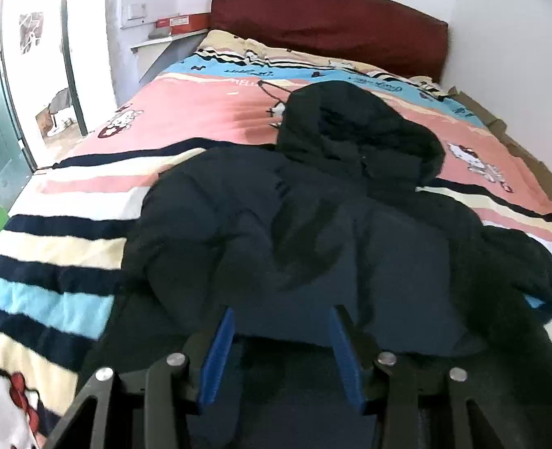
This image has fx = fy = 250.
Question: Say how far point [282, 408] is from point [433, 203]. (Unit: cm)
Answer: roughly 35.0 centimeters

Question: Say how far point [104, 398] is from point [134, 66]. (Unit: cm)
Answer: roughly 142.8 centimeters

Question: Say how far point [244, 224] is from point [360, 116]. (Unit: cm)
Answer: roughly 36.8 centimeters

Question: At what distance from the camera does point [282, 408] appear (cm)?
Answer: roughly 12.9 centimeters

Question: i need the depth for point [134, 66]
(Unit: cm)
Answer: roughly 94.9 centimeters

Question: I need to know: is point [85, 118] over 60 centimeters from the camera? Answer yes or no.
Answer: yes

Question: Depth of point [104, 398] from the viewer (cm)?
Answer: roughly 4.8 centimeters

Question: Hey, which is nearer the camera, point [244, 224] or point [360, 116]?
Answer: point [244, 224]

